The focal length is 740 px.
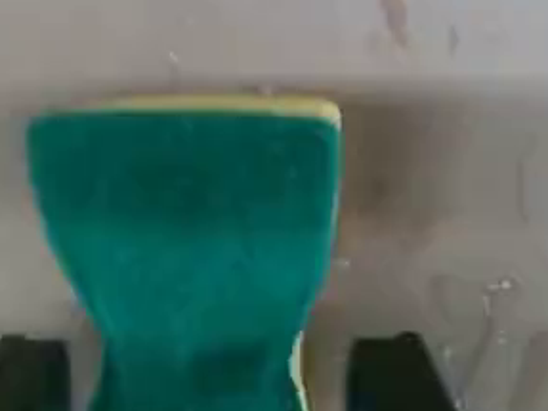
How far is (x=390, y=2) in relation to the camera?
6.47 inches

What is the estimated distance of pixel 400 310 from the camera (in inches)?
7.27

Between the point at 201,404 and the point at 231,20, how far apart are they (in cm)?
8.6

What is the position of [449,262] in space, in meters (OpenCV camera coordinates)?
(0.042, 0.013, 0.180)

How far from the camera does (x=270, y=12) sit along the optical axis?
0.169 m

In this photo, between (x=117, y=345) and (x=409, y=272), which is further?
(x=409, y=272)

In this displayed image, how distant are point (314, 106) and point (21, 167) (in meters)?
0.078

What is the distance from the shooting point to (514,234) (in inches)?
6.90

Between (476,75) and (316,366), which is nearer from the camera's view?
(476,75)

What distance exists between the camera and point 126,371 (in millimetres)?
158

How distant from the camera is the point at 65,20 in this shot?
0.579 ft

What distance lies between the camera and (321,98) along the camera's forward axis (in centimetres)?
17.3

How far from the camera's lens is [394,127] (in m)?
0.172

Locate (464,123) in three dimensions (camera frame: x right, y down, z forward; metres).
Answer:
(0.044, -0.019, 0.170)

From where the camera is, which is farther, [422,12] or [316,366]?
[316,366]

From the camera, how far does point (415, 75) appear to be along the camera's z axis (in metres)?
0.168

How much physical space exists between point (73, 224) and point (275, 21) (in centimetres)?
6.5

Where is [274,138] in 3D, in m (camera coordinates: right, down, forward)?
(0.000, -0.013, 0.141)

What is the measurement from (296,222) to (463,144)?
4.9 centimetres

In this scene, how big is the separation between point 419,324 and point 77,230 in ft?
0.283

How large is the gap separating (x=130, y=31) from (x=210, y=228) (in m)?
0.059

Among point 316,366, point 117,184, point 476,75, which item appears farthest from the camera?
point 316,366

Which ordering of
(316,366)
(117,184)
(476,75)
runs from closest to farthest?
(117,184), (476,75), (316,366)
